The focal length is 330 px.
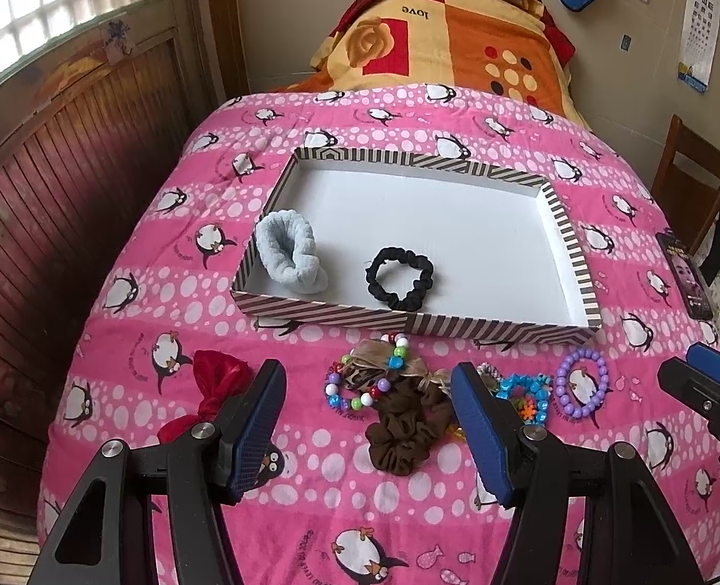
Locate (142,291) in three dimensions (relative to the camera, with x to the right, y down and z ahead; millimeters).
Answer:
(-232, -1, 295)

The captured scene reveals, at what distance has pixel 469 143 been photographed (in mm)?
441

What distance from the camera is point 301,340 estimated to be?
27.6cm

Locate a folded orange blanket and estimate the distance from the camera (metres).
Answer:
[451, 42], 0.495 metres

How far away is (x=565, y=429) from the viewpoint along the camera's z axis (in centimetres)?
22.4

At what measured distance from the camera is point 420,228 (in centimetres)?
35.0

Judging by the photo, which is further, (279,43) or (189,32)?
(279,43)

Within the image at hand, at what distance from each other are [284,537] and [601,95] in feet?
3.684

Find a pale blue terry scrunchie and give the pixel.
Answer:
[291, 255]

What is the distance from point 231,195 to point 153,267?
0.135 metres

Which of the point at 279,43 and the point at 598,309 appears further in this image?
the point at 279,43

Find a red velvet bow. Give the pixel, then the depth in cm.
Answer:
(214,383), 23.1 cm

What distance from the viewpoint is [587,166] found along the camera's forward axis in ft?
1.395

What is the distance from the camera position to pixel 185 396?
240 millimetres

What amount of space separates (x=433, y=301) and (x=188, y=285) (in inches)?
9.60

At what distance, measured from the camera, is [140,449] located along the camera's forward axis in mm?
67

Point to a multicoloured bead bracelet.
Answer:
(366, 378)

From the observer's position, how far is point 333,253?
32.7cm

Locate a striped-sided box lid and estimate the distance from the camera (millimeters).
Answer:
[414,322], 257 millimeters

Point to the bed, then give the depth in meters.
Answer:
(243, 554), 0.170 meters

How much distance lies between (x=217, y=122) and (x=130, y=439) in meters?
0.493

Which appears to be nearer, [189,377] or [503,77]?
[189,377]

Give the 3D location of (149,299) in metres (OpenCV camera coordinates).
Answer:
(-0.219, 0.008, 0.293)
